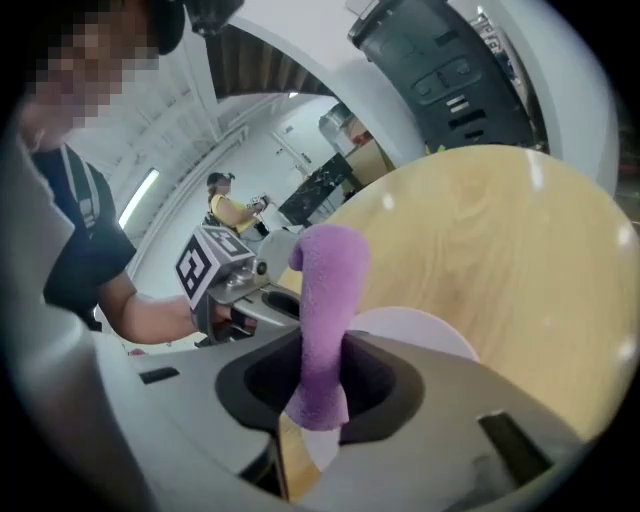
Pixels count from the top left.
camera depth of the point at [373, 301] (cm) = 16
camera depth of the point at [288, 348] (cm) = 7
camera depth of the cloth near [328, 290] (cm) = 9
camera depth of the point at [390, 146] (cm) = 72
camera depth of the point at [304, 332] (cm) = 9
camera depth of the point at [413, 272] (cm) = 14
